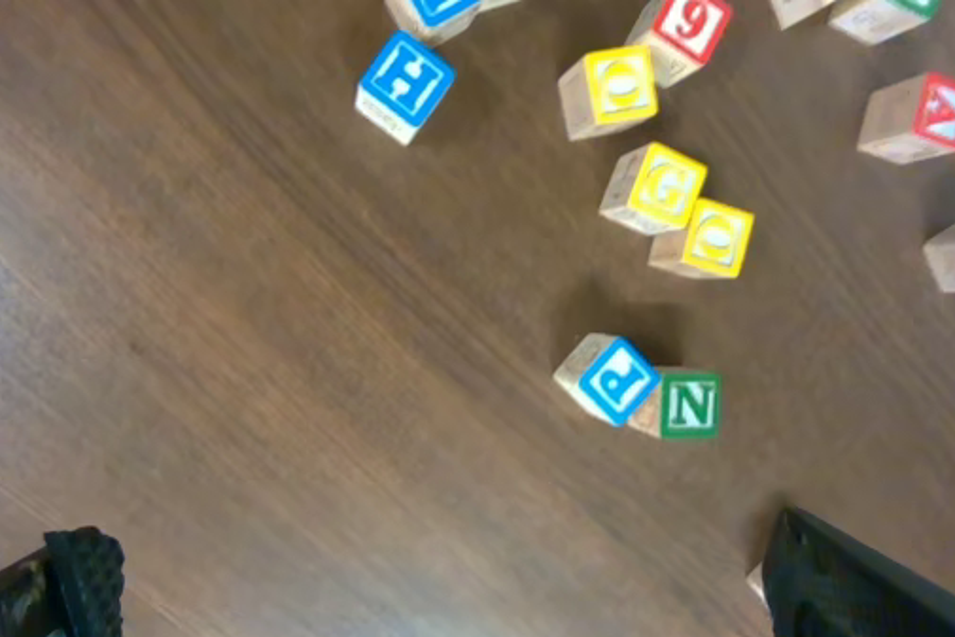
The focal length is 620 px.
To bring the red-lettered cube near (685, 46) within the gripper's grasp, should the gripper travel toward the camera image's right side?
yes

Treating the image as a 2D array with row 0 at the bottom, is the yellow-bordered cube near (702, 252) in a higher-numbered row than the red-lettered cube near (685, 46)?
no

